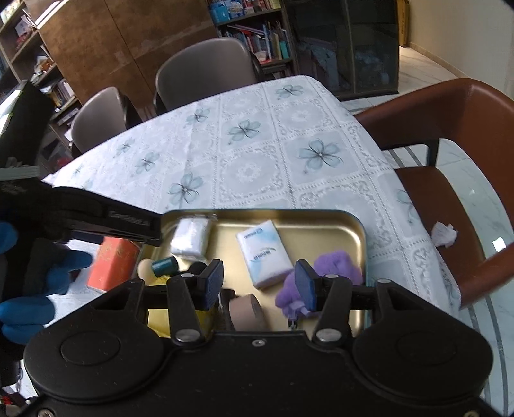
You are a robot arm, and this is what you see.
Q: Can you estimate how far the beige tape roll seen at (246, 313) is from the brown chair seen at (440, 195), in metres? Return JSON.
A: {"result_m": 0.714}
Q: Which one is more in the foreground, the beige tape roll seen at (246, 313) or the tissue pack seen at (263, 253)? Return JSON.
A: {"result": "beige tape roll"}
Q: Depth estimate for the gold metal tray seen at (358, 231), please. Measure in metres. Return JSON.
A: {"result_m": 0.276}
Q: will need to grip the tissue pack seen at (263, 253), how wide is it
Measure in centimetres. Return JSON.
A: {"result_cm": 5.0}
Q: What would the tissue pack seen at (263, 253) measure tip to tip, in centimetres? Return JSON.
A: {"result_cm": 7.6}
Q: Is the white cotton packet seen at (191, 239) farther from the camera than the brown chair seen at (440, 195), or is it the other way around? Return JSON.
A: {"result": "brown chair"}
